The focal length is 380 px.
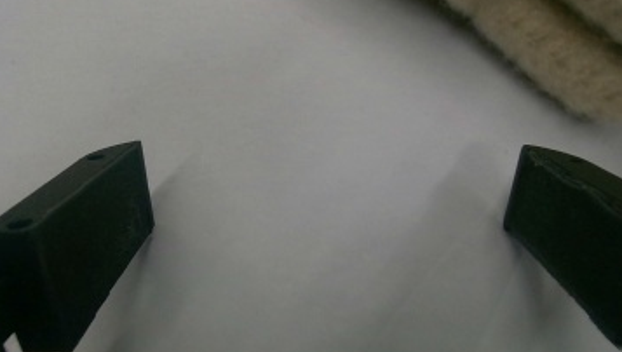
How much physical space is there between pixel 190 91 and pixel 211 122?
0.013 meters

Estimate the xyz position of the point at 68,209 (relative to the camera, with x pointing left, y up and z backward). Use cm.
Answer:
(4.0, -0.6, -6.1)

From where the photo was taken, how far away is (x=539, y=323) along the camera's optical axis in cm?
9.3

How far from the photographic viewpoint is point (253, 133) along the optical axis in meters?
0.110

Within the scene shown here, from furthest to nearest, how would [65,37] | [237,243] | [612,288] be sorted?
[65,37], [237,243], [612,288]

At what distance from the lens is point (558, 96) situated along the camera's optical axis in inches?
4.46

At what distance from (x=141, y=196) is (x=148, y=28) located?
70 millimetres

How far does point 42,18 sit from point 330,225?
11.8cm

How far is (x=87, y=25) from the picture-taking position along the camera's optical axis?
4.82 inches

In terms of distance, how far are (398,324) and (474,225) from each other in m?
0.034

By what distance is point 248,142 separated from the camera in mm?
108

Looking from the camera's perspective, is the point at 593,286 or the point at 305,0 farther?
the point at 305,0

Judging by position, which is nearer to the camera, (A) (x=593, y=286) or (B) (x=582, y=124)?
(A) (x=593, y=286)

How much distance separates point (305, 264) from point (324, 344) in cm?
1.9

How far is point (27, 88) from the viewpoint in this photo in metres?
0.112

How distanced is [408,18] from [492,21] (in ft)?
0.086

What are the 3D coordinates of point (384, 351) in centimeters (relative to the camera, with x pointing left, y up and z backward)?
(-1.7, -4.1, -8.9)

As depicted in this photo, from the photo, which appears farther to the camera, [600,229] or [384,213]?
[384,213]

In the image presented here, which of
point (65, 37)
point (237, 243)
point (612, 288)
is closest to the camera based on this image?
point (612, 288)

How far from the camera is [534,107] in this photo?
0.117 metres

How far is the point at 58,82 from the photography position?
113mm

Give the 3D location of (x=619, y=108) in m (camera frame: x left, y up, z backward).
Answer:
(-0.086, 0.019, -0.106)

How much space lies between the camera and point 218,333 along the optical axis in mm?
89
